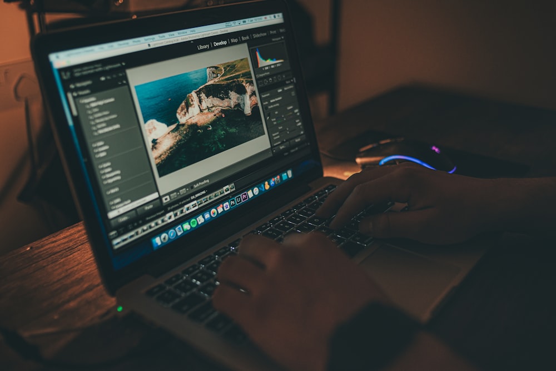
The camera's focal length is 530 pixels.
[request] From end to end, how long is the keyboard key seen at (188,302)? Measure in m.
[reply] Judging from the image, the keyboard key seen at (188,302) is about 0.03 m long.
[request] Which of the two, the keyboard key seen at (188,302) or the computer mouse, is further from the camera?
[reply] Checking the keyboard key seen at (188,302) against the computer mouse, the farther from the camera turns out to be the computer mouse.
